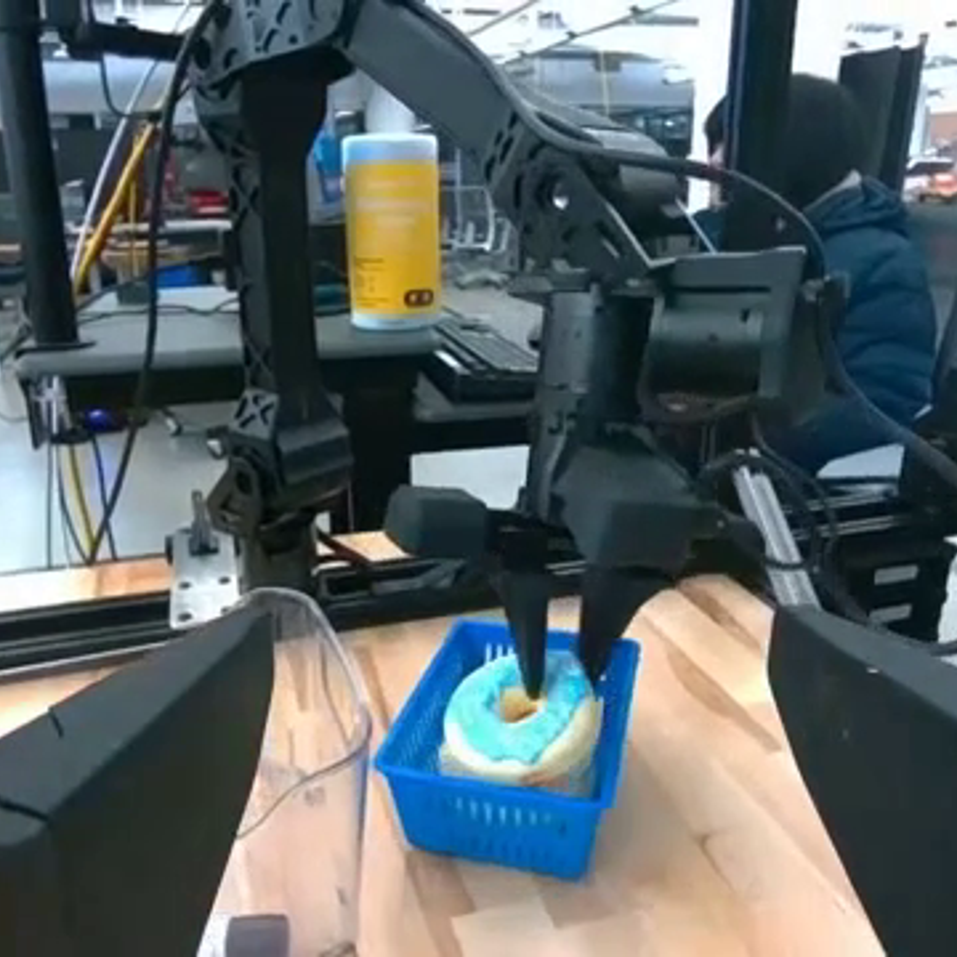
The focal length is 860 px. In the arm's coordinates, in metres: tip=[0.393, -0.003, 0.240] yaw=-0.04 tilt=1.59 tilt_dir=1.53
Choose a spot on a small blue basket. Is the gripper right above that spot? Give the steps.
Small blue basket: pixel (503, 825)
Spot straight below the gripper: below the image
Error right in the image ≈ 0.007 m
Error up in the image ≈ 0.230 m
Image right, in the arm's axes = (cos(yaw), sin(yaw)) = (cos(-0.04), sin(-0.04)) = (0.999, -0.040)
Image up, in the arm's axes = (-sin(yaw), cos(yaw)) = (0.040, 0.999)
Move = error right × image right + error up × image up = 0.007 × (0.999, -0.040) + 0.230 × (0.040, 0.999) = (0.016, 0.229) m
Target = tip + move = (0.393, -0.003) + (0.016, 0.229) = (0.409, 0.226) m
Length of the move = √(0.016² + 0.229²) = 0.230 m
Lined up (within 0.02 m)? 0.230 ≥ 0.02, so no
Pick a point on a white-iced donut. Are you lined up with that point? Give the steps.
White-iced donut: pixel (514, 740)
Spot straight below the gripper: below the image
Error right in the image ≈ 0.013 m
Error up in the image ≈ 0.256 m
Image right, in the arm's axes = (cos(yaw), sin(yaw)) = (cos(-0.04), sin(-0.04)) = (0.999, -0.040)
Image up, in the arm's axes = (-sin(yaw), cos(yaw)) = (0.040, 0.999)
Move = error right × image right + error up × image up = 0.013 × (0.999, -0.040) + 0.256 × (0.040, 0.999) = (0.023, 0.255) m
Target = tip + move = (0.393, -0.003) + (0.023, 0.255) = (0.416, 0.252) m
Length of the move = √(0.023² + 0.255²) = 0.256 m
Lined up (within 0.02 m)? 0.256 ≥ 0.02, so no
